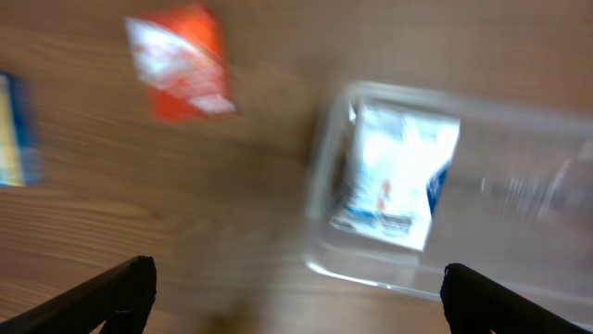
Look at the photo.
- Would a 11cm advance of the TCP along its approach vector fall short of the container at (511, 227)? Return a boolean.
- True
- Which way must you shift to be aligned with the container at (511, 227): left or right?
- Right
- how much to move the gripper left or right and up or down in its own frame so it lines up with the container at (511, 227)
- 21.1cm right, then 10.9cm down
